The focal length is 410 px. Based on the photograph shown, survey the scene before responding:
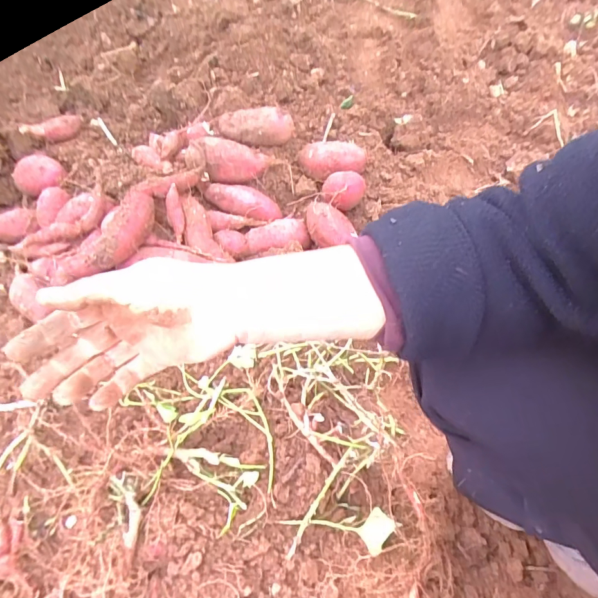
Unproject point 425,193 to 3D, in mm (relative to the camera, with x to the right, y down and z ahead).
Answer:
(262, -219, 853)

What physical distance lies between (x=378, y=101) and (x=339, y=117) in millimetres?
134

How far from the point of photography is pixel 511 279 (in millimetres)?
275

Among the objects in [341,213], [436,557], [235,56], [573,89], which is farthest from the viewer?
[573,89]

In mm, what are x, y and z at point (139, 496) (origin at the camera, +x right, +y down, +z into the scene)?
(-203, 251, 525)

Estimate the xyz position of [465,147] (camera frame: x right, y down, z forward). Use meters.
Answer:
(0.387, -0.351, 0.956)

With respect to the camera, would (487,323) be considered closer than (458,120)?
Yes

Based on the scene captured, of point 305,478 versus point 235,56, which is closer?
point 305,478

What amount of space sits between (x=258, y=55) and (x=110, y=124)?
0.39 m

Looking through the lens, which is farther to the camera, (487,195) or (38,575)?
(38,575)

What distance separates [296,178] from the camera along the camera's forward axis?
867mm

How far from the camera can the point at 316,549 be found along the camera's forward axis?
21.89 inches

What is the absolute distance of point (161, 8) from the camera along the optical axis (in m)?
1.18

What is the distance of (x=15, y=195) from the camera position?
0.88 metres

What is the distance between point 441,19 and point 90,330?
143.0cm

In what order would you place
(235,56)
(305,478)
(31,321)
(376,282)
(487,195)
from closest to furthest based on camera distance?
1. (376,282)
2. (487,195)
3. (305,478)
4. (31,321)
5. (235,56)

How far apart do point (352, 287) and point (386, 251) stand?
3.7 centimetres

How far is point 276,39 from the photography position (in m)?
1.06

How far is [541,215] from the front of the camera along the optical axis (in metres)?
0.26

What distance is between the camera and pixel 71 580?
0.48 m

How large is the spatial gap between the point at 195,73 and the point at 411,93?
1.798 ft

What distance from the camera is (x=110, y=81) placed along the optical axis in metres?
1.03

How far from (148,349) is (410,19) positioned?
55.80 inches
